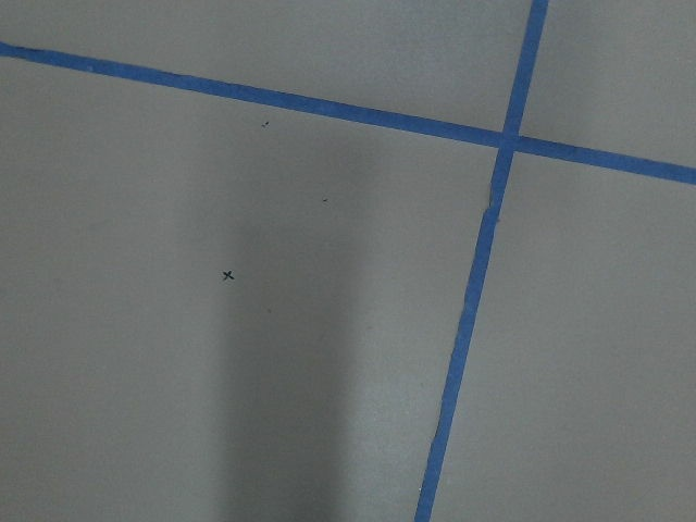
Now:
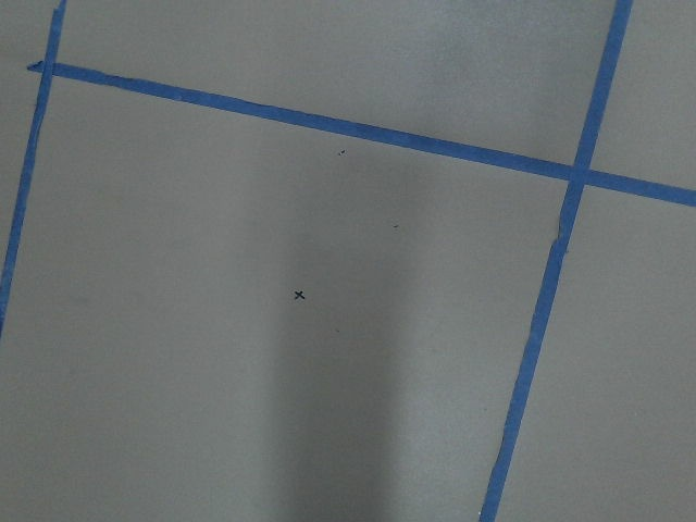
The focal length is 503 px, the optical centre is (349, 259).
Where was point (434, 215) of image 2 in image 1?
[364, 188]
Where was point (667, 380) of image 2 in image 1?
[600, 346]
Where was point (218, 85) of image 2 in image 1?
[132, 54]
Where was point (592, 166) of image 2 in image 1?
[521, 132]
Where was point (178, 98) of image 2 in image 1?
[90, 69]
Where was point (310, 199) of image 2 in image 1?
[235, 174]
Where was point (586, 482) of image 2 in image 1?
[524, 452]
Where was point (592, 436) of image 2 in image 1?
[528, 406]
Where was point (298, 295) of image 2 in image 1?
[227, 275]
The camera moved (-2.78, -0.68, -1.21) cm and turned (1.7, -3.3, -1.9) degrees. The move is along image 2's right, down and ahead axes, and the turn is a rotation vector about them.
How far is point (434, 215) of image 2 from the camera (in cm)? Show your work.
Same point in image 1: (364, 188)
Lens distortion: small
Corrected for the turn = (364, 188) rotated by (-1.7, 3.3, 1.9) degrees = (395, 204)
Shift in x = 395 − 434 = -39 px
Pixels from centre = 395 − 349 = 46 px
Depth = (focal length × move right − pixels from centre × move ahead) ÷ shift = (503 × (-2.78) − 46 × (-1.21)) ÷ (-39) = (-1398.34 − (-55.66)) ÷ (-39) = -1342.68 ÷ (-39) = 34.4 cm
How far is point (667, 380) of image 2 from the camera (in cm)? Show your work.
Same point in image 1: (600, 346)
Lens distortion: small
Corrected for the turn = (600, 346) rotated by (-1.7, 3.3, 1.9) degrees = (636, 374)
Shift in x = 636 − 667 = -31 px
Pixels from centre = 636 − 349 = 287 px
Depth = (focal length × move right − pixels from centre × move ahead) ÷ shift = (503 × (-2.78) − 287 × (-1.21)) ÷ (-31) = (-1398.34 − (-347.27)) ÷ (-31) = -1051.07 ÷ (-31) = 33.9 cm
